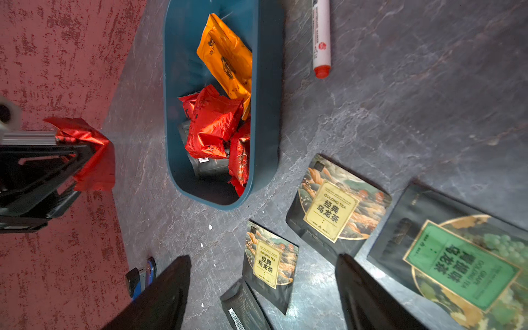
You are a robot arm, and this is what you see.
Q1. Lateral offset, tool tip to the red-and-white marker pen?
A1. right: 5.7 cm

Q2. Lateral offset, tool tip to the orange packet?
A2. left: 4.6 cm

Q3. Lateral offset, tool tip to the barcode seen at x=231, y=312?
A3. left: 4.9 cm

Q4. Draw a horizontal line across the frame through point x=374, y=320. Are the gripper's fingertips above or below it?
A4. above

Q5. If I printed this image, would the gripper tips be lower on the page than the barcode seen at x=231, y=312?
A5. no

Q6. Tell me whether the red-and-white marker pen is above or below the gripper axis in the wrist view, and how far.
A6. up: 12.4 cm

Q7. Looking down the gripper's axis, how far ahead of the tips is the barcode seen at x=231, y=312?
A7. about 10.6 cm

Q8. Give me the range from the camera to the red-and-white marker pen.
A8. about 17.2 cm

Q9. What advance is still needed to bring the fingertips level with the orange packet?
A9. about 20.7 cm

